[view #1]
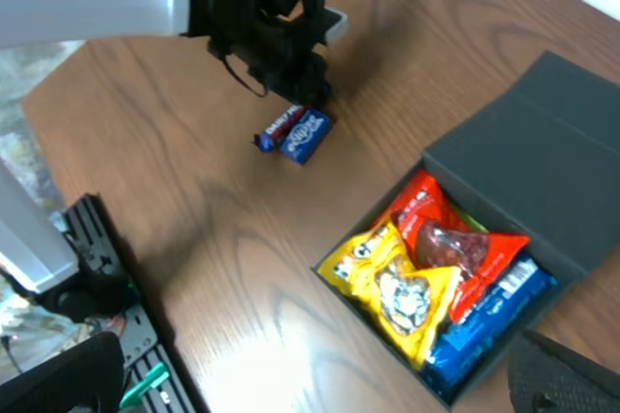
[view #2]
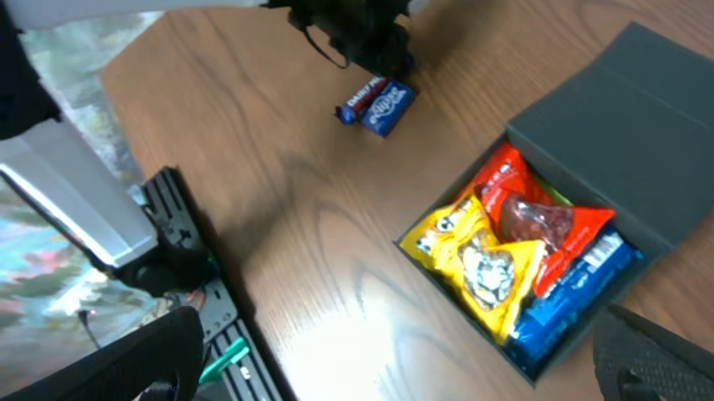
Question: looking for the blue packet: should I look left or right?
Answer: Right

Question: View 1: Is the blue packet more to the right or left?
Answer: Right

